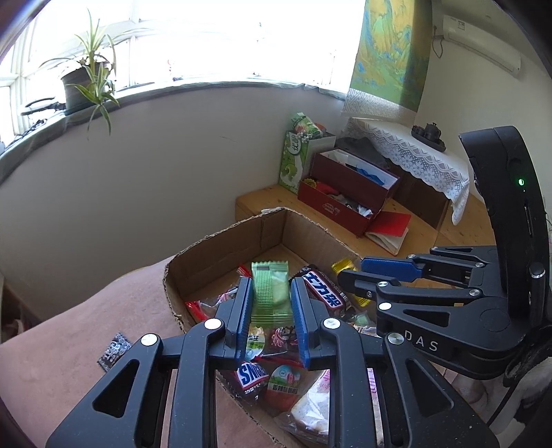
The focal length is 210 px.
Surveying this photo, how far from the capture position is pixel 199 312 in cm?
17.6

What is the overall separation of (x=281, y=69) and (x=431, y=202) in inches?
58.04

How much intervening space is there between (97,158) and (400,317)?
2.026 ft

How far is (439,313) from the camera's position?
0.07m

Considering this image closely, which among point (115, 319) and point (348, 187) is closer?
point (115, 319)

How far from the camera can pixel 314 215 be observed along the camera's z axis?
0.78 meters

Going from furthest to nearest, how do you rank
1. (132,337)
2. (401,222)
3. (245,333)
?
(401,222)
(132,337)
(245,333)

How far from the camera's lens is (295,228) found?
0.868 ft

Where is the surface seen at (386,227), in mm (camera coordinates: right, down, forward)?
(419, -4, 697)

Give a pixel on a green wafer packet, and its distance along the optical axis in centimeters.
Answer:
(269, 289), 11.2 centimeters

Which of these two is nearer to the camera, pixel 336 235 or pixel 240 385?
pixel 240 385

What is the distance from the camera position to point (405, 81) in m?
1.06

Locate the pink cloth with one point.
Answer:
(86, 310)

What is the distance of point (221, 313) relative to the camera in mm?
85

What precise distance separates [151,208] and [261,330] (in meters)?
0.56

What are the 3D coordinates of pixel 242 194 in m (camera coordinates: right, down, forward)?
(-0.115, -0.132, 0.824)

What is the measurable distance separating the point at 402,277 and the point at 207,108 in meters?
0.61

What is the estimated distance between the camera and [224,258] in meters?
0.24

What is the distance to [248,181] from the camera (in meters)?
0.80
